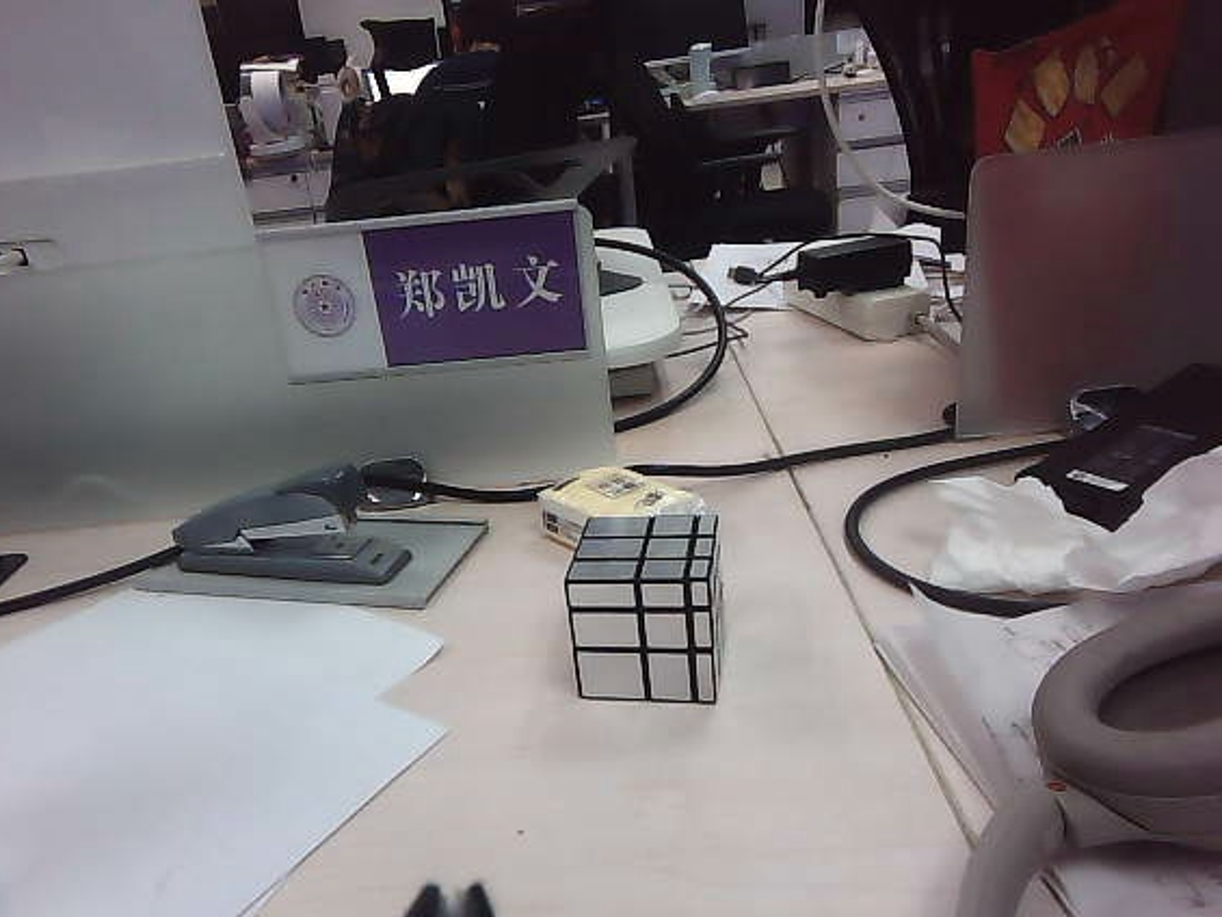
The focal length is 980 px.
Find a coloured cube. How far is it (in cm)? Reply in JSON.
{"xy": [643, 585], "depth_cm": 37.8}
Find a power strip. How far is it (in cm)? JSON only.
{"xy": [879, 314], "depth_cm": 78.8}
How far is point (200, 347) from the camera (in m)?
0.591
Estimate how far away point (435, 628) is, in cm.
47.5
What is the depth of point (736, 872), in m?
0.315
